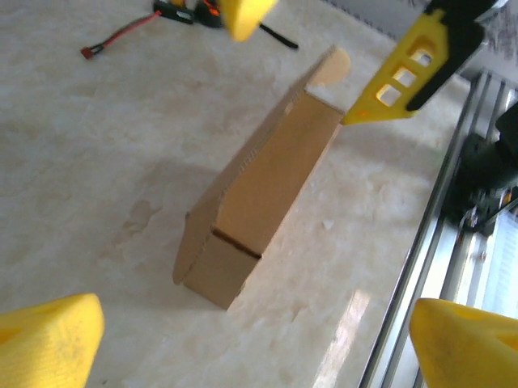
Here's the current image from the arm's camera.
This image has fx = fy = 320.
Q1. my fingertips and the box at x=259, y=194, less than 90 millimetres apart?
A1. nope

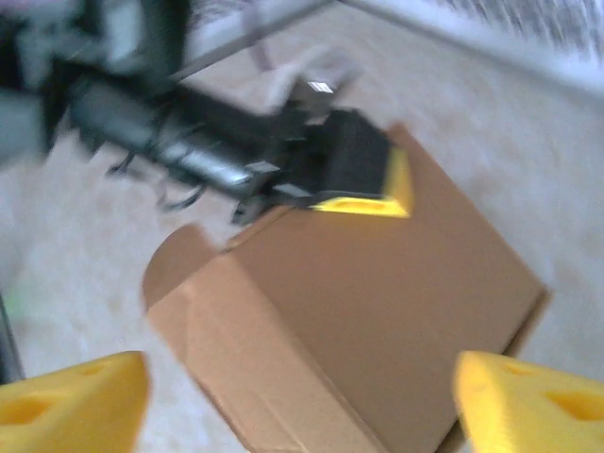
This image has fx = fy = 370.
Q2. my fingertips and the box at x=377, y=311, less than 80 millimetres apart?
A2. nope

